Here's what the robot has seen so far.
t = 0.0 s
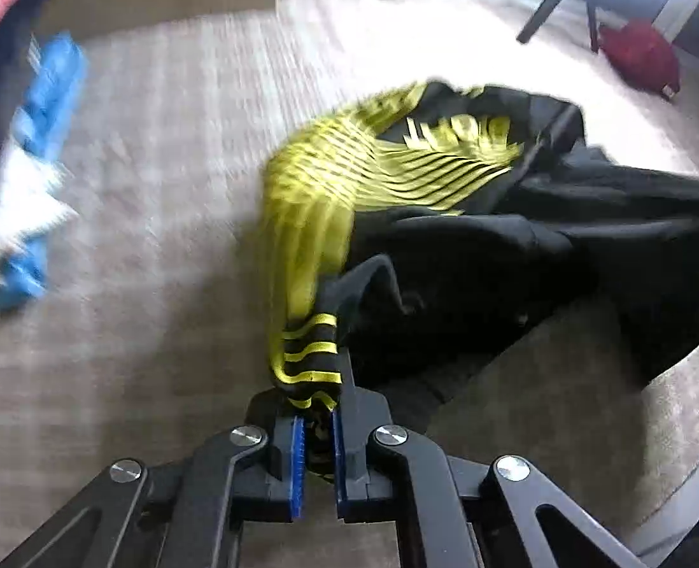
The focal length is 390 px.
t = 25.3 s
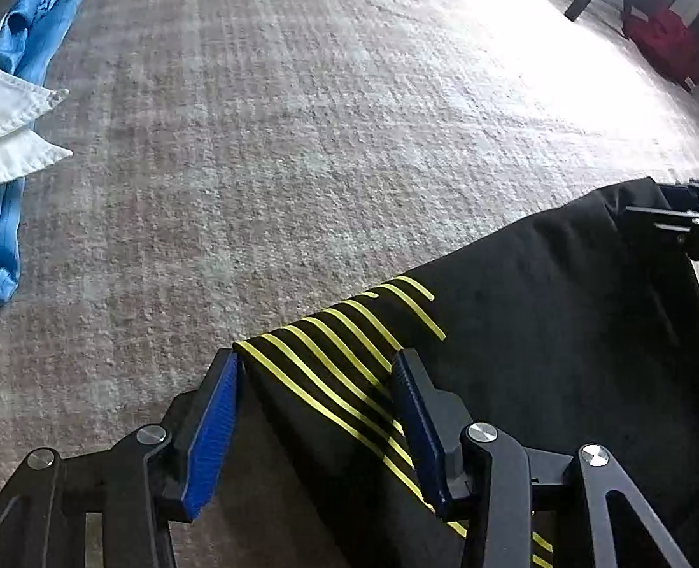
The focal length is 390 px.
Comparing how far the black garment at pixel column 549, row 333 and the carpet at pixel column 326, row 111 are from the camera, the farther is the carpet.
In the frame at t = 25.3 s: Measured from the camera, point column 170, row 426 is 0.083 m away.
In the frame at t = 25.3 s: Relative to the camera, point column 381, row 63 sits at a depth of 0.221 m.
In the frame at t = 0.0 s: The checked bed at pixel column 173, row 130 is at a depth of 0.230 m.
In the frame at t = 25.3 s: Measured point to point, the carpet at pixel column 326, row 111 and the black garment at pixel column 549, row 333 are 0.159 m apart.
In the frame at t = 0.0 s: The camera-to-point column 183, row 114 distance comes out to 0.235 m.
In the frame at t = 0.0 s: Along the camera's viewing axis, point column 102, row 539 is 0.045 m out.
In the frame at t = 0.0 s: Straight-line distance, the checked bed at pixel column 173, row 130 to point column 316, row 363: 0.211 m.
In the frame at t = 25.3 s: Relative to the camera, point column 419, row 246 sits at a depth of 0.178 m.
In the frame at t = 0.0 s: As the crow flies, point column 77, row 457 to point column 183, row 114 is 0.228 m.
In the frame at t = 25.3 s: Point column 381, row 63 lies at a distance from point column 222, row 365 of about 0.208 m.
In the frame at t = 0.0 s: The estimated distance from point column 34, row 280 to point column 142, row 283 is 0.071 m.
